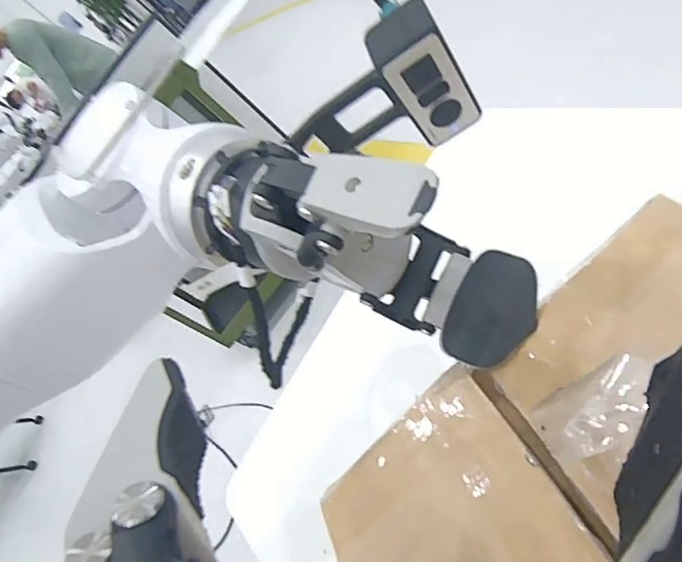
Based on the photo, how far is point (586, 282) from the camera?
0.213 meters

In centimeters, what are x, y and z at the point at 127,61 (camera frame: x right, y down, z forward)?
(-66.4, -67.7, 167.7)

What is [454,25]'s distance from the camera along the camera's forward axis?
2.253 metres

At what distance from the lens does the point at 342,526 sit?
248mm

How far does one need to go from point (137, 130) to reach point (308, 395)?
37.2 cm

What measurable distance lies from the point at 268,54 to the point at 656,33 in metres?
3.026

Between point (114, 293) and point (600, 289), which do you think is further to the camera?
point (114, 293)

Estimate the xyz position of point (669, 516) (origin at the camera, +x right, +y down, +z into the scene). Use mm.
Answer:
(48, 35, 62)

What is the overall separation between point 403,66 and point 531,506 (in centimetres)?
20.5

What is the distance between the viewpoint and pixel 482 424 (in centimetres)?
21.8

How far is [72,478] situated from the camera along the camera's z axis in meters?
2.414

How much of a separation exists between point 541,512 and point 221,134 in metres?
0.237

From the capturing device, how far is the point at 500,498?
192 millimetres

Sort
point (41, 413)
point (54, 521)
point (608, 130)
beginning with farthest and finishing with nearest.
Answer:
point (41, 413)
point (54, 521)
point (608, 130)

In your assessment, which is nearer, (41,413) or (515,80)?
(515,80)

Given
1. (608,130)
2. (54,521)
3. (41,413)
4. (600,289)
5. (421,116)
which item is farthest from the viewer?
(41,413)

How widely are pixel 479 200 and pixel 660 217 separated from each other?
12.94 inches

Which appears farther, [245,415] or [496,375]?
[245,415]

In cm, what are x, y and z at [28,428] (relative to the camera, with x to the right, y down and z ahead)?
(-191.1, 90.2, 316.2)

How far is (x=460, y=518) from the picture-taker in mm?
201

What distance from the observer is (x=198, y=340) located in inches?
91.09

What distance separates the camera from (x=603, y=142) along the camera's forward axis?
1.451ft

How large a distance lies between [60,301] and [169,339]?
7.762 feet
